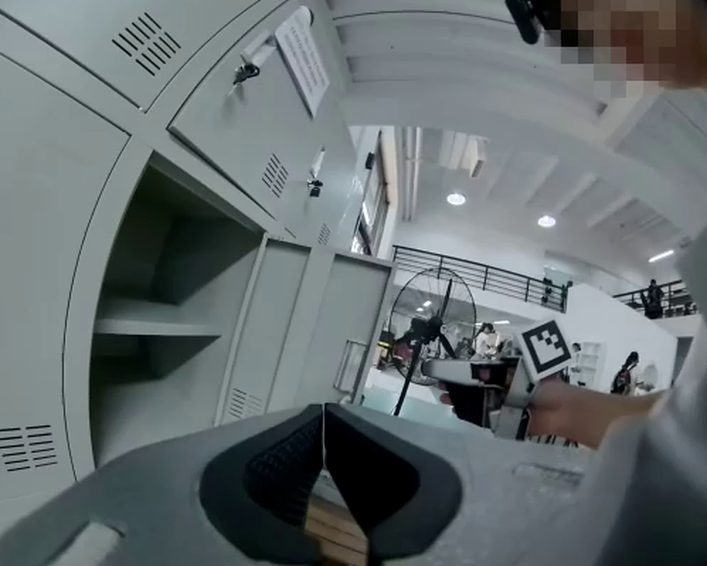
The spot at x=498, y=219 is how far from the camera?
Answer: 545.5 centimetres.
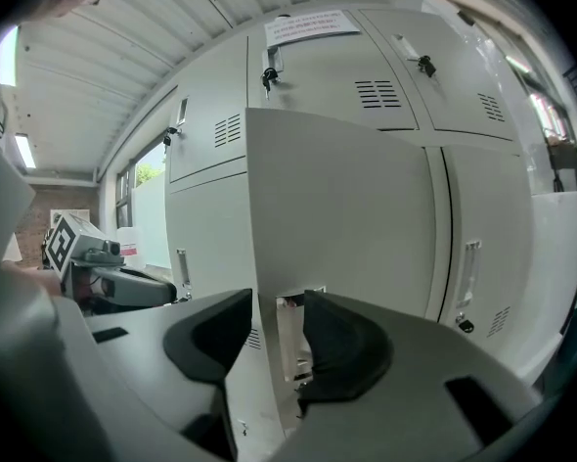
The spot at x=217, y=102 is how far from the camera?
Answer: 25.1 centimetres.
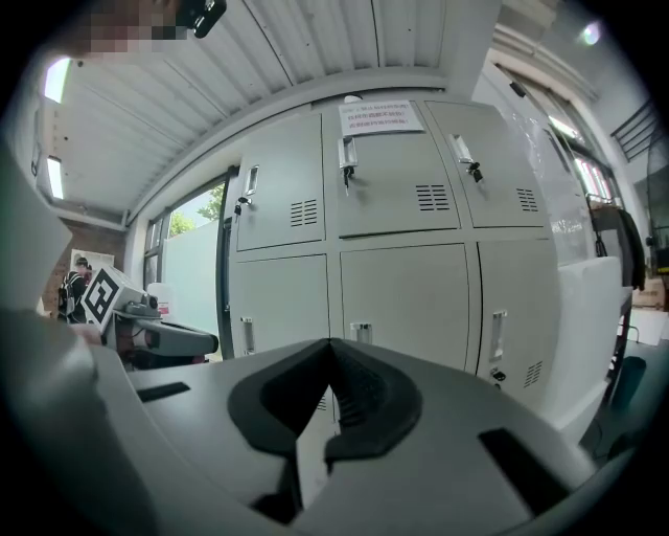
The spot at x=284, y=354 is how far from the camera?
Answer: 8.4 centimetres.
